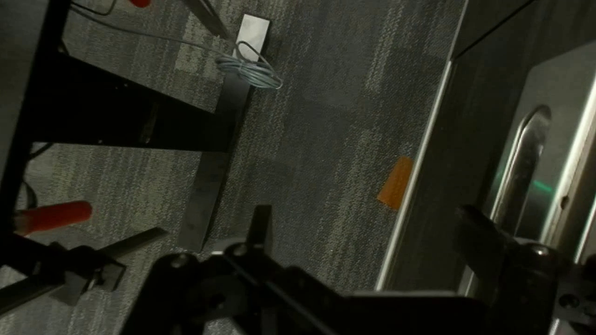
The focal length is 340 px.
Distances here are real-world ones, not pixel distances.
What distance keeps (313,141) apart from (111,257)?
650 mm

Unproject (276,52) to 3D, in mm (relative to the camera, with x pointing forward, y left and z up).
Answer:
(877, 59, 300)

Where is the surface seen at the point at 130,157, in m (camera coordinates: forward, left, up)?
(0.932, 0.461, 0.031)

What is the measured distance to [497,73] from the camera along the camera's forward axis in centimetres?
45.8

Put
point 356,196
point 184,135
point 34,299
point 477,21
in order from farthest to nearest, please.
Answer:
point 356,196 → point 477,21 → point 184,135 → point 34,299

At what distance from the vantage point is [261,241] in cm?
12.4

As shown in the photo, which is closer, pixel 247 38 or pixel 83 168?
pixel 247 38

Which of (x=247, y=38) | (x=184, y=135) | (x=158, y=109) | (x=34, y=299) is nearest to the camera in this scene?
(x=34, y=299)

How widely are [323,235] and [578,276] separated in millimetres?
803

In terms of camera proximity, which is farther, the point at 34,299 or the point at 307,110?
the point at 307,110

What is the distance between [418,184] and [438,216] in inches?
7.39

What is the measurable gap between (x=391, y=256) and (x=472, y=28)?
482 mm

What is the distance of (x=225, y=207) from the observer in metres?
0.913

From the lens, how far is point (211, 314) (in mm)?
113

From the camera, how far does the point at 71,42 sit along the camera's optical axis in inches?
36.45

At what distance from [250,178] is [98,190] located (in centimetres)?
42.8

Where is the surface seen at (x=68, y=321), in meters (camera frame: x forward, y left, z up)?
(0.974, 0.658, -0.435)

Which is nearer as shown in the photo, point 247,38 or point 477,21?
point 477,21

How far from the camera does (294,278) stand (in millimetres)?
93

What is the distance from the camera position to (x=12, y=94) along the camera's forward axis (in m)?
0.177

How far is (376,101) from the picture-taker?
0.862 metres

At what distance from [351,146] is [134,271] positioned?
68.8 centimetres

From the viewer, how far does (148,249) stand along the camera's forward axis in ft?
3.091
